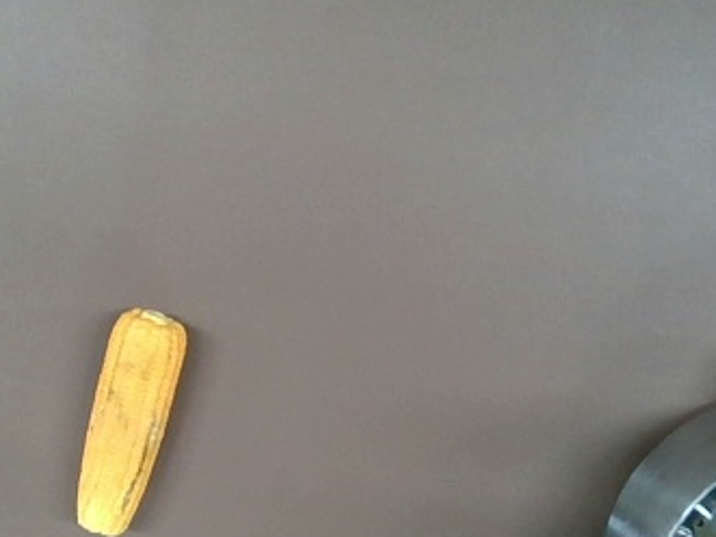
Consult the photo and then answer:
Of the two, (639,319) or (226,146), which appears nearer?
(226,146)

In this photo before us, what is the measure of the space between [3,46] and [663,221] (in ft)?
1.465

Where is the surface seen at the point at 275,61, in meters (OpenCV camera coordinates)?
(-0.054, -0.132, 0.547)

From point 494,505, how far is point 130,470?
25.6cm

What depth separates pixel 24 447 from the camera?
21.97 inches

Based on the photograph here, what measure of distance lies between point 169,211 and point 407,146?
0.162m

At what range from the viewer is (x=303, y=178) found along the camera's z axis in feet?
1.827

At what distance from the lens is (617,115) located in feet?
1.876

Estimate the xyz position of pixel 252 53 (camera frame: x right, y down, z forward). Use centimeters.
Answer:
(-6.9, -13.7, 54.5)

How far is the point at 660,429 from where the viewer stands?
600mm

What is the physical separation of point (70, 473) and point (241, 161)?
248 mm

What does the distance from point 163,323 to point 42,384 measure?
0.109 meters

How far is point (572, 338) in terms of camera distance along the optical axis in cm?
58.6

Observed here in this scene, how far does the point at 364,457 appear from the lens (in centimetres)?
58.2

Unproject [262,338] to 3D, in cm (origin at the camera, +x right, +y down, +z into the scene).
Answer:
(-6.5, 4.8, 56.6)

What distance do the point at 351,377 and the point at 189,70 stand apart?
0.230m

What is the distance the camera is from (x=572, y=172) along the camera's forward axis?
22.56 inches

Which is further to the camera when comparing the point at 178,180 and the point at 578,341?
the point at 578,341

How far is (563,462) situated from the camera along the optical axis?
1.955 feet

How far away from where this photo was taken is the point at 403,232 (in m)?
0.567
